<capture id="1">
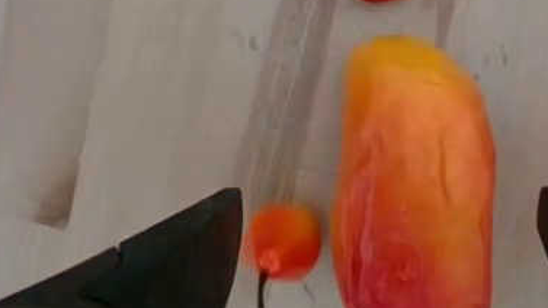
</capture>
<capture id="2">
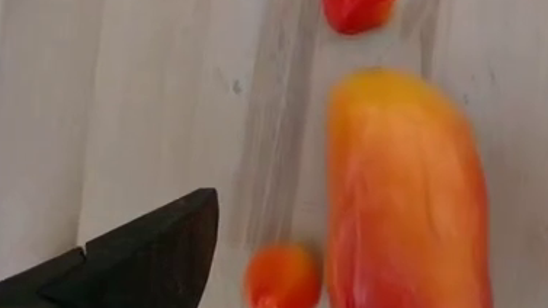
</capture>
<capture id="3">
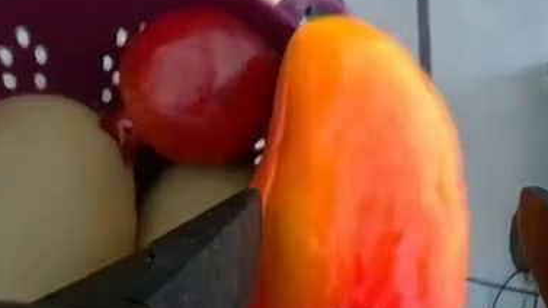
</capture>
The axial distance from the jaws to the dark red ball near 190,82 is 29 millimeters.
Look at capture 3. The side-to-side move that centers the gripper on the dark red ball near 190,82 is 53 millimeters to the left.
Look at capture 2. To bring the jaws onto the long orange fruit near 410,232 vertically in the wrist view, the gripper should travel 23 millimeters down.
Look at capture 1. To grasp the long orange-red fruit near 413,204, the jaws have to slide right.
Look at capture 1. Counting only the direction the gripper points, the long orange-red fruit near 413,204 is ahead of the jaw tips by 33 millimeters.
